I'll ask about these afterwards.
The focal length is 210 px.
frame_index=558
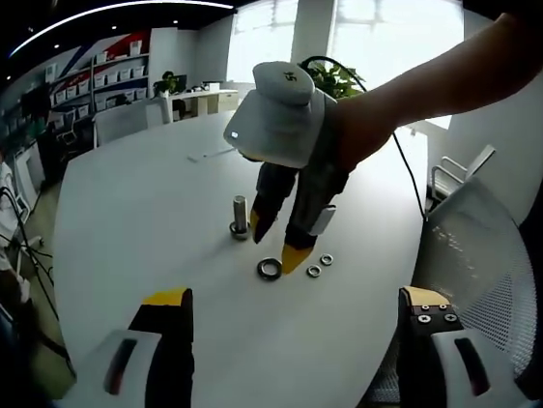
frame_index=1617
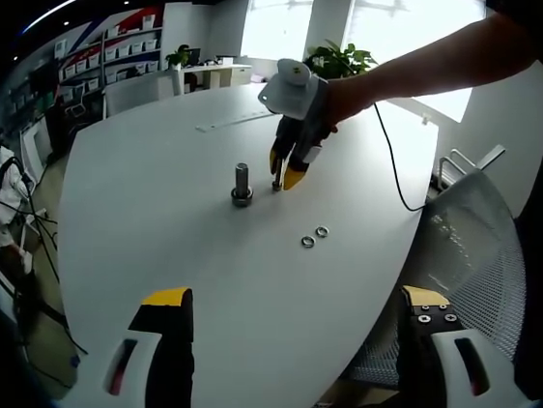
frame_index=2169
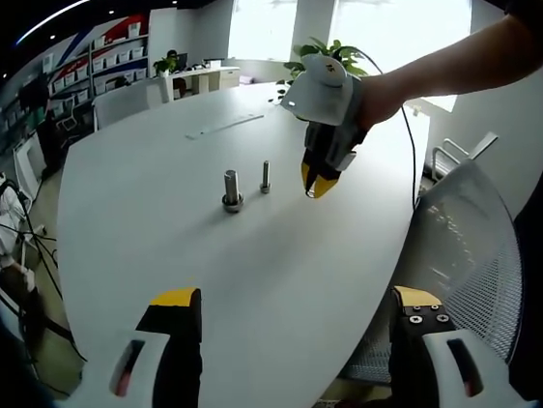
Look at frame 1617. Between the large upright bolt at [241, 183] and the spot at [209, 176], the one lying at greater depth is the spot at [209, 176].
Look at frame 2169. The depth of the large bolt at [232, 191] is 301 mm.
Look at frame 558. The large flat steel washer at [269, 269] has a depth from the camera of 265 mm.
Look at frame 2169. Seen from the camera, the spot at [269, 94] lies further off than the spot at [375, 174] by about 586 mm.
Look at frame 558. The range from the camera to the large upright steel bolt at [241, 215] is 290 mm.
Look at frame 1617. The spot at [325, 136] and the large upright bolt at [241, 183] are 140 mm apart.
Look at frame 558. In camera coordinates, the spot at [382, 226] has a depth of 349 mm.
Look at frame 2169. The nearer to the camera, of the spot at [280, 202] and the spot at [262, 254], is the spot at [262, 254].
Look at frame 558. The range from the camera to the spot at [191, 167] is 512 mm.
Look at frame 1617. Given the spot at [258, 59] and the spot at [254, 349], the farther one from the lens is the spot at [258, 59].
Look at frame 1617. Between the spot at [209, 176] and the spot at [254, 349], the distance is 305 mm.
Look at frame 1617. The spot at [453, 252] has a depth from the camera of 256 mm.
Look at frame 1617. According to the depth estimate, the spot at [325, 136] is 271 mm from the camera.
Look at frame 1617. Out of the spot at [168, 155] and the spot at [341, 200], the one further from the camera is the spot at [168, 155].
